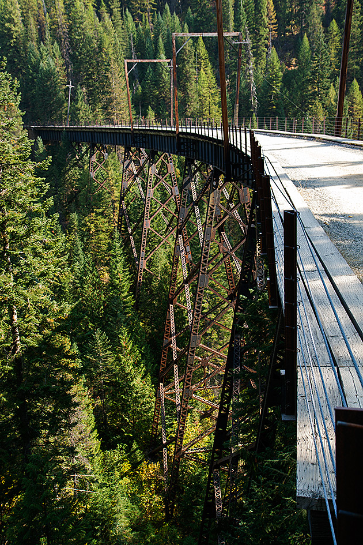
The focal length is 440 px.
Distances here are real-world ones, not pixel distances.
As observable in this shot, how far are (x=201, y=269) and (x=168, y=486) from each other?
27.4 feet

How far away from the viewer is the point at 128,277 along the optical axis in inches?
958

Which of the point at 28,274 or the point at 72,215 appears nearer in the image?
the point at 28,274

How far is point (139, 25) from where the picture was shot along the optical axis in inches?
2867

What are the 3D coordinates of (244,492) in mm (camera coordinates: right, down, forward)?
(906, 3191, 6398)

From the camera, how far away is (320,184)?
28.2 ft

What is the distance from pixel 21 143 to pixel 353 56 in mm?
51663

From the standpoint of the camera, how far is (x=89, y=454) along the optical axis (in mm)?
15102

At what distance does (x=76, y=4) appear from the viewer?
67.1 meters

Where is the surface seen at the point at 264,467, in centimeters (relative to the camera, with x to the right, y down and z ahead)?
(88, 207, 468)

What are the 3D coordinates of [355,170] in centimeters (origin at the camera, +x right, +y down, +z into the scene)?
(382, -223, 971)

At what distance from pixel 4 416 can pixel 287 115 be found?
148 ft

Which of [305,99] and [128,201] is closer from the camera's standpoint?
[128,201]

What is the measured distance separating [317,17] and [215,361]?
59137mm

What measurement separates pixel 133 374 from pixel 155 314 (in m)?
5.26

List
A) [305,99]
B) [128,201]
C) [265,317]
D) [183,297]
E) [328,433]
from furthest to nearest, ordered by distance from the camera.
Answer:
1. [305,99]
2. [128,201]
3. [183,297]
4. [265,317]
5. [328,433]

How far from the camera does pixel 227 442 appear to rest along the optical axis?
23.6 ft

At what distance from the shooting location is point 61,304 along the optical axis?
12.9m

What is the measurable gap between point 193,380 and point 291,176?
14855mm

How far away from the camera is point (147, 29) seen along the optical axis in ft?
228

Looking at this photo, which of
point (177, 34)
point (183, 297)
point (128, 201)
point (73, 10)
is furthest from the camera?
point (73, 10)

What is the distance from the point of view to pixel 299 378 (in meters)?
2.79

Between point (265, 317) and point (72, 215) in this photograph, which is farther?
point (72, 215)
